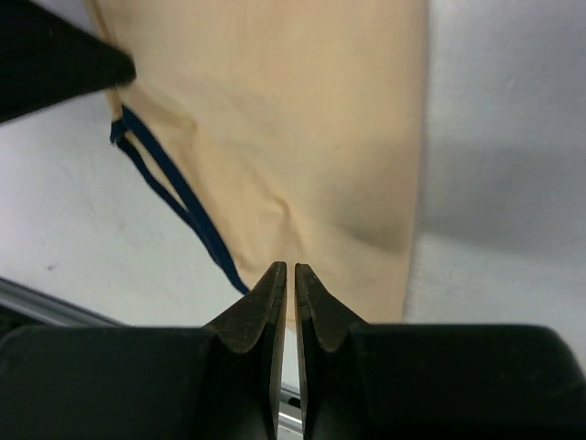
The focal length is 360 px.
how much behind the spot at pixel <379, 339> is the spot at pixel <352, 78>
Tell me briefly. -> Close to 11.7cm.
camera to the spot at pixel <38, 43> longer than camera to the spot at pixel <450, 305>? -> No
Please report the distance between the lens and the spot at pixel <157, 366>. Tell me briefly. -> Around 3.1cm.
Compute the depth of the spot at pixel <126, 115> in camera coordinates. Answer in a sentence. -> The spot at pixel <126, 115> sits about 20.6cm away.
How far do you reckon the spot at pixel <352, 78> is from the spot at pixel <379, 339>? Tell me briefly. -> About 13.7cm.
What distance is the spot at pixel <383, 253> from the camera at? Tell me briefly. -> About 18.4cm from the camera.
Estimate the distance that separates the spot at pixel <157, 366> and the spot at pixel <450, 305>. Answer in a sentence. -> I'd say 17.9cm.
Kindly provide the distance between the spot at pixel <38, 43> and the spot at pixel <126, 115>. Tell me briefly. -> roughly 5.7cm
